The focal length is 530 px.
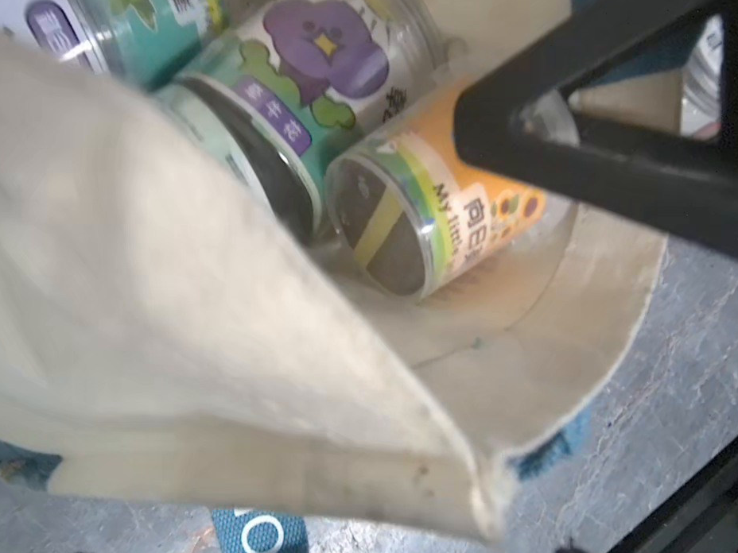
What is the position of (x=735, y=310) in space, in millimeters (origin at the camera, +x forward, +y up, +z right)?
(365, -20, 231)

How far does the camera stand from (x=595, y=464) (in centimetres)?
31.1

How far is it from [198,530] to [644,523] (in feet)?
0.82

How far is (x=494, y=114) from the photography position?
127 millimetres

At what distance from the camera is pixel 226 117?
169 millimetres

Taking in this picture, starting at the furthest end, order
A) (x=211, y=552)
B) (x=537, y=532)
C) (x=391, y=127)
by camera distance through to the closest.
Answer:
(x=537, y=532) → (x=211, y=552) → (x=391, y=127)

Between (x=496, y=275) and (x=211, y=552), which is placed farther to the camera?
(x=211, y=552)

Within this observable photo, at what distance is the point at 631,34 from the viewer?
106 millimetres

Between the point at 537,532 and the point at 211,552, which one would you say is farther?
the point at 537,532

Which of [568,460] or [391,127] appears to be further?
[568,460]

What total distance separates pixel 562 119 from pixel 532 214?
5.1 cm

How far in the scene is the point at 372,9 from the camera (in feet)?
0.62

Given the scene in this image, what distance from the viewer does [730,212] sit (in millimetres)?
102

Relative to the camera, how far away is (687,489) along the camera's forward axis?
13.25 inches

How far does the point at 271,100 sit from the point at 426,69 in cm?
6.0

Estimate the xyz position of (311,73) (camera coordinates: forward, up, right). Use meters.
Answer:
(0.178, 0.064, -0.020)

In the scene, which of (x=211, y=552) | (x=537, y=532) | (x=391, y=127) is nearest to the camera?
(x=391, y=127)

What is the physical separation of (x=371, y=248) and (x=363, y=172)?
0.075ft

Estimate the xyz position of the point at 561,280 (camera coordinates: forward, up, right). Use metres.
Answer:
(0.169, -0.001, 0.057)

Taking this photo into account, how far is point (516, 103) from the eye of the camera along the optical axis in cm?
12.3

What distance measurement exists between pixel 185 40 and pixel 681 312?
1.048 feet

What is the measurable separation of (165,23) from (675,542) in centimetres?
36.4

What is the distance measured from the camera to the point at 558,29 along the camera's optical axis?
114 mm
